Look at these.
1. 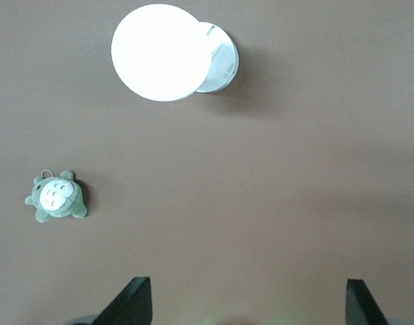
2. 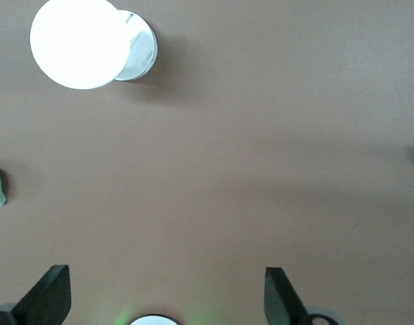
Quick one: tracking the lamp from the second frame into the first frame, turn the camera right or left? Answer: right
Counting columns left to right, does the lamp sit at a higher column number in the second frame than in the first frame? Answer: no
